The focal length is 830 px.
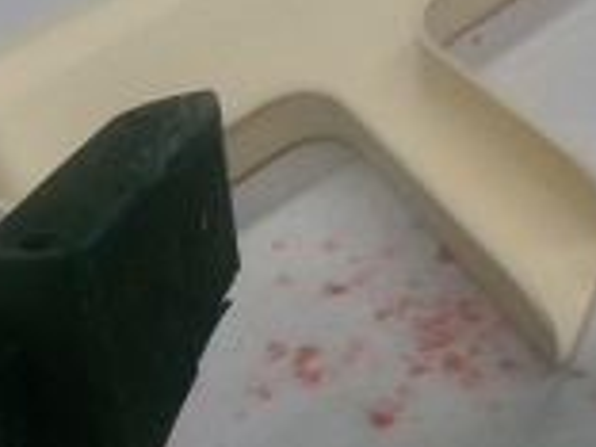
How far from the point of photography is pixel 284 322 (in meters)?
0.178

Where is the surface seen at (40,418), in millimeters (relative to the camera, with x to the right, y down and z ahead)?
(-23, 18, 83)

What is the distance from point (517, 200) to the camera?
0.175 metres

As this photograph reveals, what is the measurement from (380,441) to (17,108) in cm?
14.5

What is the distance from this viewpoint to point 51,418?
0.082m

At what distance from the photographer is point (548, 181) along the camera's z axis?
0.174m

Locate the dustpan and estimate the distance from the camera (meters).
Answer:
(292,28), 0.229 meters

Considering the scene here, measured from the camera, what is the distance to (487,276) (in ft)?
0.538

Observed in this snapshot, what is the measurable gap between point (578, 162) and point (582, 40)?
0.043m

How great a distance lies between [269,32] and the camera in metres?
0.231

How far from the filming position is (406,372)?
16.2 centimetres

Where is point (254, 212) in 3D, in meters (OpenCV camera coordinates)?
(-0.009, -0.003, 0.197)

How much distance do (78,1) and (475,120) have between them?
13.6 cm

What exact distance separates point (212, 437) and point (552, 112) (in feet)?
0.332

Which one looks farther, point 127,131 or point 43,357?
point 127,131

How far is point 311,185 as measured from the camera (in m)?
0.196

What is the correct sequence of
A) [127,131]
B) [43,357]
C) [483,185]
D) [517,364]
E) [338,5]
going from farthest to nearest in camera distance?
[338,5] > [483,185] > [517,364] > [127,131] > [43,357]

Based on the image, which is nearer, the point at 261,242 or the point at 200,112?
the point at 200,112
